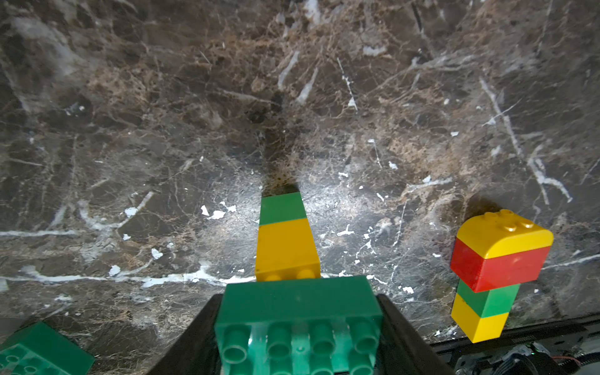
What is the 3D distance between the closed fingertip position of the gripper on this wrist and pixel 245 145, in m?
0.104

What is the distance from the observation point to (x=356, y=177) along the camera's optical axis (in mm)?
172

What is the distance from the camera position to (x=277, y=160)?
159 millimetres

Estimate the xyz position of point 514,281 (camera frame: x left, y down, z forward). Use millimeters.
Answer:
(-204, 82, 196)

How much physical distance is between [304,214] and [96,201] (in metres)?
0.153

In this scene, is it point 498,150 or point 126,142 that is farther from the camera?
point 498,150

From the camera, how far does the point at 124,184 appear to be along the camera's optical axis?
15.1 cm

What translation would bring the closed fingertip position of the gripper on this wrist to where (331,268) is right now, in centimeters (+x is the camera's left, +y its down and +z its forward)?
(-3.4, 2.3, 11.0)

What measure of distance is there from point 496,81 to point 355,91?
10.9 centimetres

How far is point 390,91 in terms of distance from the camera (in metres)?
0.150

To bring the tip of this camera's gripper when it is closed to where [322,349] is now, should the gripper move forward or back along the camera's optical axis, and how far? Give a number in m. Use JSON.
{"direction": "back", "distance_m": 0.018}

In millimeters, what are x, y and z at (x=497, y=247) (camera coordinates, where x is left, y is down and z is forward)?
(-169, 47, 177)

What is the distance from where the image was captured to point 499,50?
0.485 ft

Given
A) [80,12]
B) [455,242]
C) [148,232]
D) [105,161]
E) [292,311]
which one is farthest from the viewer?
[455,242]

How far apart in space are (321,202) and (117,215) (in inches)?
6.22

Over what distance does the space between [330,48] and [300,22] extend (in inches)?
0.91

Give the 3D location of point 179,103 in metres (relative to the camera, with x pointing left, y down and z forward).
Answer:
(0.077, -0.051, 0.137)

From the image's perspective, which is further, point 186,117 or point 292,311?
point 186,117

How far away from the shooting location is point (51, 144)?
0.136 m

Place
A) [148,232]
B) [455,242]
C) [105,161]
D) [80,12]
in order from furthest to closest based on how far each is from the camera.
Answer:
[455,242]
[148,232]
[105,161]
[80,12]

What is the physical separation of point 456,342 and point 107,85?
44.3 centimetres

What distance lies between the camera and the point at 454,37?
141 millimetres

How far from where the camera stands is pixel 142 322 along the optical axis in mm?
203

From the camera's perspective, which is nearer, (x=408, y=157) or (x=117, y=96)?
(x=117, y=96)

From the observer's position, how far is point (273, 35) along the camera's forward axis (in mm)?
129

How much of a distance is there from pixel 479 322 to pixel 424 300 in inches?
1.96

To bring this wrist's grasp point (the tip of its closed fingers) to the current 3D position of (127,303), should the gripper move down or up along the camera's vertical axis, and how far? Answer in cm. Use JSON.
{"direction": "down", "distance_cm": 4.9}
